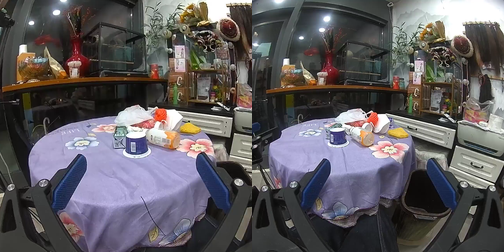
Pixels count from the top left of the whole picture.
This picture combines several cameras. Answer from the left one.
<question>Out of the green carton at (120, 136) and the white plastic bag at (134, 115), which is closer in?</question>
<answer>The green carton.</answer>
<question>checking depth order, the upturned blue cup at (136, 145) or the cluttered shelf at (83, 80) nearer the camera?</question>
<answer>The upturned blue cup.</answer>
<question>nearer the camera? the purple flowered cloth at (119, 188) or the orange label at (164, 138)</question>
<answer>The purple flowered cloth.</answer>
